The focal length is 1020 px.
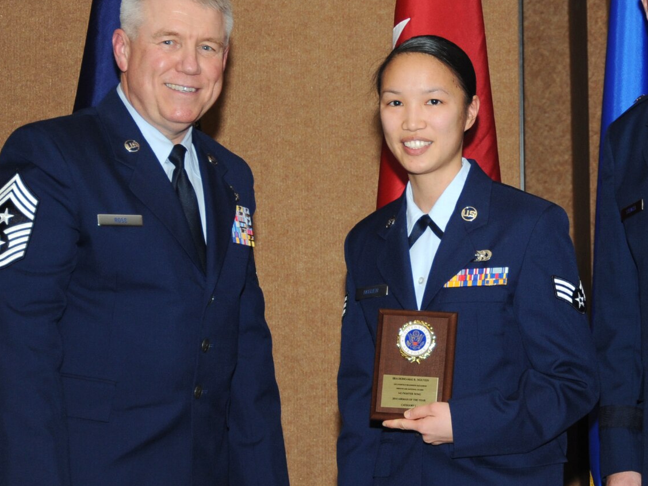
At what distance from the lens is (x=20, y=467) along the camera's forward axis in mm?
2044

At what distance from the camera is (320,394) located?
379cm

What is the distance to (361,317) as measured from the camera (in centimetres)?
233

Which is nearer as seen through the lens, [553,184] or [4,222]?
[4,222]

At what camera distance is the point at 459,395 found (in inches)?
83.1

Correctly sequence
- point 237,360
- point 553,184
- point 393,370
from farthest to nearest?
point 553,184 → point 237,360 → point 393,370

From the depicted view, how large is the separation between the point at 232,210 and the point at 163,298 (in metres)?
0.35

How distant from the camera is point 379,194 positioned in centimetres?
321

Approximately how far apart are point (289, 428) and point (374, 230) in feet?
5.14

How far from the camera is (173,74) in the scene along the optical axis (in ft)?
7.81

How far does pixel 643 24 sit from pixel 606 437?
127 centimetres

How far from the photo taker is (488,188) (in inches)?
89.3

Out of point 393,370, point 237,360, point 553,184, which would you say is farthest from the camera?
point 553,184

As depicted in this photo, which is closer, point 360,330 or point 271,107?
point 360,330

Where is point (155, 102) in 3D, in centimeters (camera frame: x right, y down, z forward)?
(-39, -32, 240)

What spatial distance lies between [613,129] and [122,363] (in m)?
1.29

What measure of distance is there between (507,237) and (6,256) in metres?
1.04

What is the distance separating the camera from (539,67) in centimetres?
383

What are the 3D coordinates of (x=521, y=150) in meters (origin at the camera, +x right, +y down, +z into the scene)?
(0.74, -0.35, 3.82)

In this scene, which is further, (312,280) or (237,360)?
(312,280)

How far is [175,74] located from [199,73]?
59 millimetres

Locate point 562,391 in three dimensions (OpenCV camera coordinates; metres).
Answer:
(0.49, 0.30, 2.06)

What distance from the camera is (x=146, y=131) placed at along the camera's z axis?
7.95 ft
